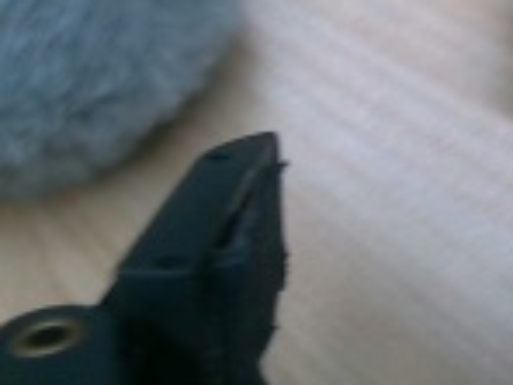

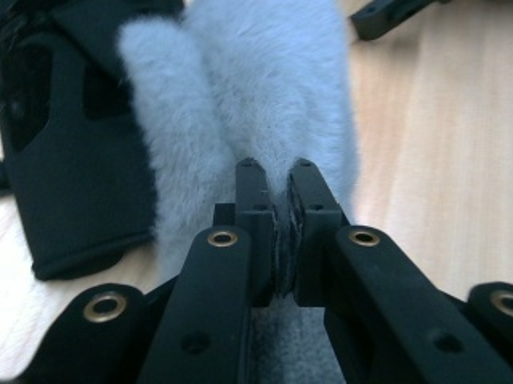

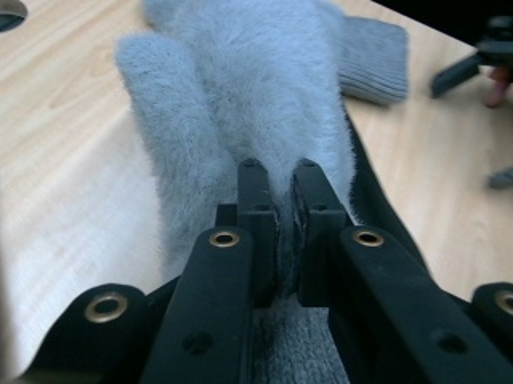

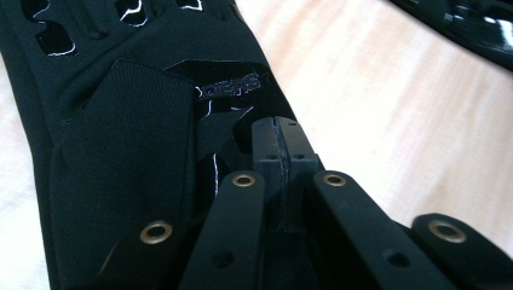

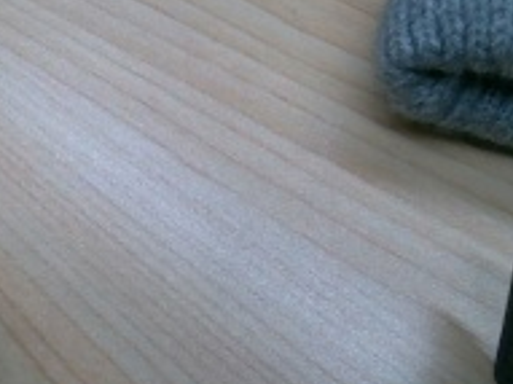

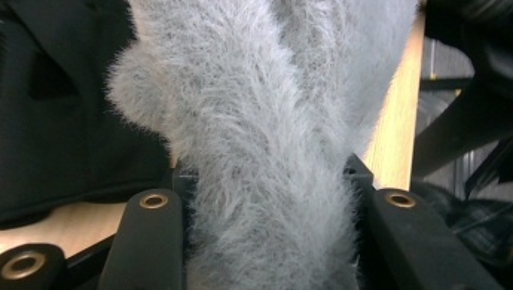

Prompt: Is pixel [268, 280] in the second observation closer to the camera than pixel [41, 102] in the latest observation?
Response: Yes

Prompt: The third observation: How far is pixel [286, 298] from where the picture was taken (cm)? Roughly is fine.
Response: About 10 cm

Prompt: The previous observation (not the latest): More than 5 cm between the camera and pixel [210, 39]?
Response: Yes

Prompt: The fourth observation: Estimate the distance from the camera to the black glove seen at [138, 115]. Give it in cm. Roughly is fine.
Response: About 10 cm

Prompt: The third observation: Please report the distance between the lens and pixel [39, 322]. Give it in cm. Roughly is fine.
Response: About 17 cm

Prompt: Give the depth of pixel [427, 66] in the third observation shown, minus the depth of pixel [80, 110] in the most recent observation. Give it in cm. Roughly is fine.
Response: 18 cm

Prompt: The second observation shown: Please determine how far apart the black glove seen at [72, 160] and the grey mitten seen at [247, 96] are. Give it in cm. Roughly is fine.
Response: About 7 cm

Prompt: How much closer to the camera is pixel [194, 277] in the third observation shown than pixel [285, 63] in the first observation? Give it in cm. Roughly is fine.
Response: 8 cm

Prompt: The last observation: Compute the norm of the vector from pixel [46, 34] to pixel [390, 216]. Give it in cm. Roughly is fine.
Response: About 17 cm

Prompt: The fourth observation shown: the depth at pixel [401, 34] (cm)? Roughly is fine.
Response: About 16 cm

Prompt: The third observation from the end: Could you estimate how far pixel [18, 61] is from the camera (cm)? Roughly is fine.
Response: About 10 cm

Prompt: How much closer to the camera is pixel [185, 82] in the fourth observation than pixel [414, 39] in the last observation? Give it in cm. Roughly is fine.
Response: 20 cm

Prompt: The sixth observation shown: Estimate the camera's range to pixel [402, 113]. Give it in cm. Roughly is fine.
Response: About 26 cm

